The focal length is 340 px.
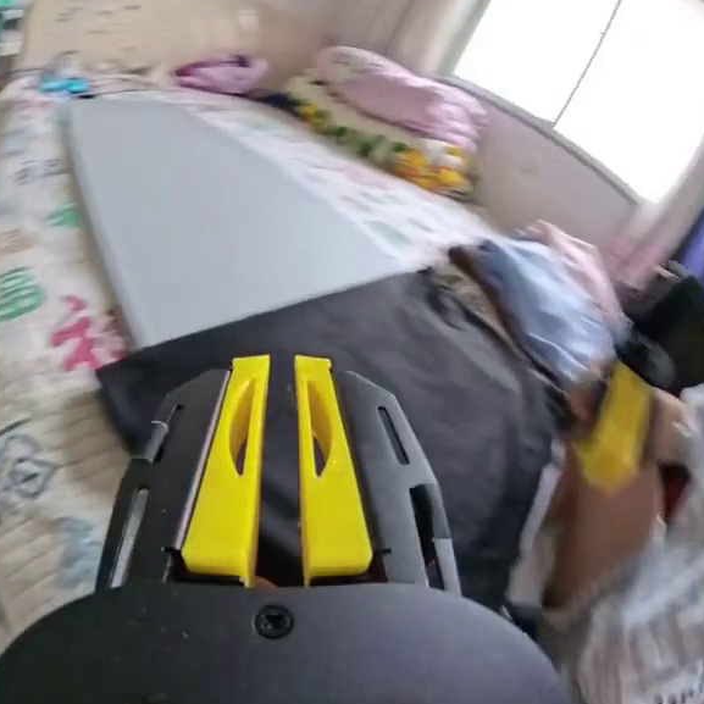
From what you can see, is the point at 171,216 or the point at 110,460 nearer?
the point at 110,460

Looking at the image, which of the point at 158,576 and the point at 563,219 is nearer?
the point at 158,576

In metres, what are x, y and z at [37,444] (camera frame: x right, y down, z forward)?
(-0.241, 0.075, 0.185)

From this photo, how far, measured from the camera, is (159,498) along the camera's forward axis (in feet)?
0.208

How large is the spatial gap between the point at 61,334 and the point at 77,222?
0.246 meters

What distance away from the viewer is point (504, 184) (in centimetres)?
180.6

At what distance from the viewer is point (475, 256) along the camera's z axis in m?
0.725

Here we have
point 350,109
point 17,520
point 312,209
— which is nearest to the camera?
point 17,520

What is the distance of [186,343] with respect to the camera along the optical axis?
0.940 feet

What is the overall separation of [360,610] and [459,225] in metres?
1.356

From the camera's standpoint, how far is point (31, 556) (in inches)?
5.44

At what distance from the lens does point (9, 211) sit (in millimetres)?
335

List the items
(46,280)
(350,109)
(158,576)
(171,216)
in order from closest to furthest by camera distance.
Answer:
(158,576) < (46,280) < (171,216) < (350,109)

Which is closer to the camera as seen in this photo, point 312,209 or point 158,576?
point 158,576

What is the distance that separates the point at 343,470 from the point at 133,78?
6.243ft

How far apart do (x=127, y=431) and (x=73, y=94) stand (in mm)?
1524

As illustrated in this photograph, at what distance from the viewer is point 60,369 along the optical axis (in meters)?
0.231

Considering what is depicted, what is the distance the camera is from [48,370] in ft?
0.736

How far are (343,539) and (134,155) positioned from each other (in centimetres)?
81.5

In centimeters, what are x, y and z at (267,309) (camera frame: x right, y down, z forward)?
(-10.0, -5.1, 39.7)

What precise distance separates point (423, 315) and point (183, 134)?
0.821m

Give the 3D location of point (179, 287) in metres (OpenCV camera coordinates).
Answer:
(-0.197, -0.076, 0.357)

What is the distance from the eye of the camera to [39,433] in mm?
190
